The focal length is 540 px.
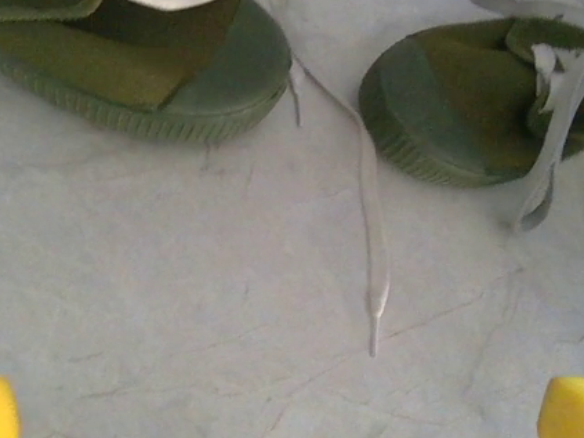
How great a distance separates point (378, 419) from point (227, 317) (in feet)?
0.294

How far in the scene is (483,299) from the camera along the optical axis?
0.310m

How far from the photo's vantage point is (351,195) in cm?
30.1

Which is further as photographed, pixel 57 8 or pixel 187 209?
pixel 187 209

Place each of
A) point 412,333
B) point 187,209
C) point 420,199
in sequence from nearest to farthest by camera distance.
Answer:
point 187,209, point 412,333, point 420,199

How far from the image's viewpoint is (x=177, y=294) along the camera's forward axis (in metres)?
0.252

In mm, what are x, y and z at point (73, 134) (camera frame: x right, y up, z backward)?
(-106, 41, -257)

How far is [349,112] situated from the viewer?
12.50 inches

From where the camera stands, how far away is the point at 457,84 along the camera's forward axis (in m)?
0.297

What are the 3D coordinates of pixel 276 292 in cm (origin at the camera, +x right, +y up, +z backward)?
(-0.8, -3.6, -26.9)

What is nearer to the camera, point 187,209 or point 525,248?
point 187,209

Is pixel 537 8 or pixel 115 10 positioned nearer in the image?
pixel 115 10

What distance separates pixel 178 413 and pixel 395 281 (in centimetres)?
13.0

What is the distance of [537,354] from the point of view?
311mm

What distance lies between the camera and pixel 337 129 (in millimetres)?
311

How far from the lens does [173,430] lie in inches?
9.20

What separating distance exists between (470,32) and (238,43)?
13.4 centimetres

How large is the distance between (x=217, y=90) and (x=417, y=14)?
0.183 metres

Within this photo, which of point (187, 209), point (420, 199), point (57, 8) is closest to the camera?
point (57, 8)

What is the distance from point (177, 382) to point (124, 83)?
133mm

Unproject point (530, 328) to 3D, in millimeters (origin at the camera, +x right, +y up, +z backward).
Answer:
(136, -62, -315)

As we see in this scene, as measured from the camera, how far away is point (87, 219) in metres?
0.248

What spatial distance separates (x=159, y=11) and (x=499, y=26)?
0.188 metres
